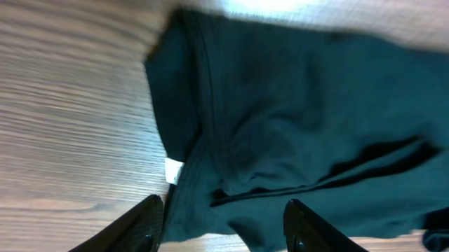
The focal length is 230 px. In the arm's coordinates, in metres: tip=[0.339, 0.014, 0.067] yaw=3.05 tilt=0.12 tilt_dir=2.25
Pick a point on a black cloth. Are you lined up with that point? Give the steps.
Black cloth: at (302, 112)
Going straight down, the gripper lands at: (215, 121)
Error right in the image ≈ 0.060 m
Error up in the image ≈ 0.004 m
Image right, in the arm's axes = (cos(yaw), sin(yaw)) = (cos(3.05), sin(3.05)) = (-0.996, 0.091)
Image up, in the arm's axes = (-sin(yaw), cos(yaw)) = (-0.091, -0.996)
Move = error right × image right + error up × image up = 0.060 × (-0.996, 0.091) + 0.004 × (-0.091, -0.996) = (-0.060, 0.001) m
Goal = tip + move = (0.339, 0.014) + (-0.060, 0.001) = (0.279, 0.015) m
Length of the move = √((-0.060)² + 0.001²) = 0.060 m
Lined up (within 0.02 m)? 0.060 ≥ 0.02, so no
